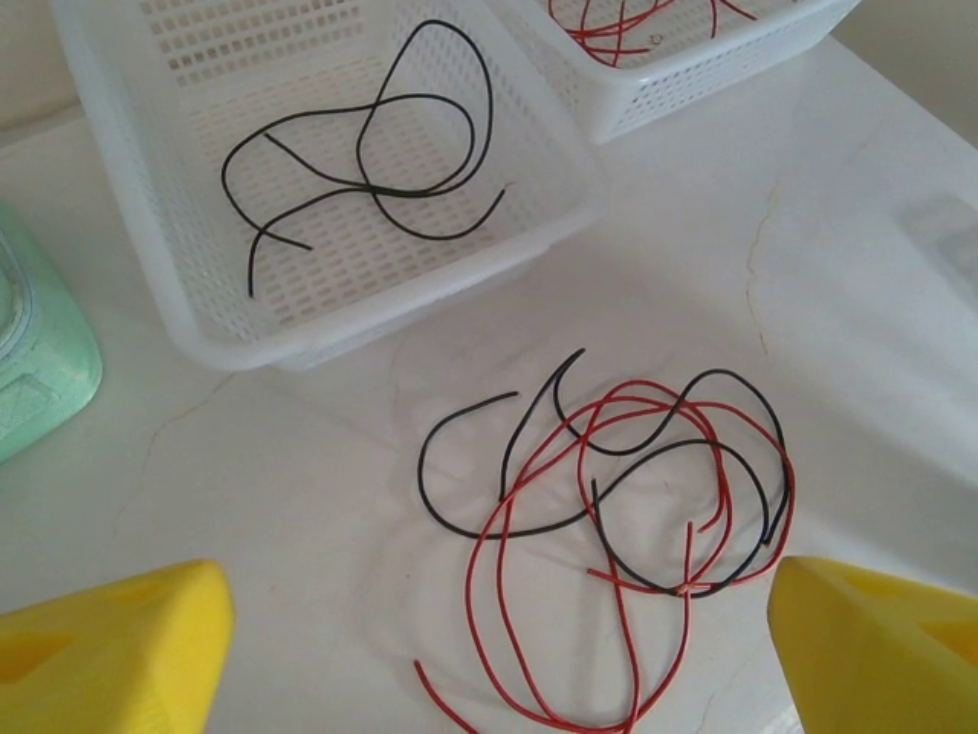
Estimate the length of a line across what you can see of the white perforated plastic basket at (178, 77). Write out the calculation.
True size ~ 26.3 cm
Opposite edges: (121, 205), (524, 61)
Apparent size = sqrt((524 - 121)**2 + (205 - 61)**2) = 428 px
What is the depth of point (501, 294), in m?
0.442
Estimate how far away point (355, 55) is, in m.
0.526
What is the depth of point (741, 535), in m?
0.380
